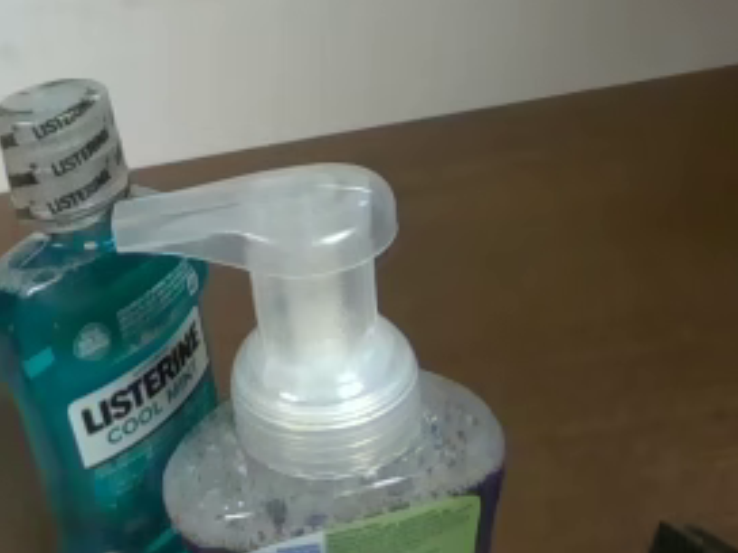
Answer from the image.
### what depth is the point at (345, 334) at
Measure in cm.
18.6 cm

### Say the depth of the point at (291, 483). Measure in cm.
19.7 cm

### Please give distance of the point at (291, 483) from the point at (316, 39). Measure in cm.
44.7 cm

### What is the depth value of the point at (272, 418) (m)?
0.190 m

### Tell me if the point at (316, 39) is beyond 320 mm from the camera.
yes

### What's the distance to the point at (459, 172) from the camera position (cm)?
56.3 cm

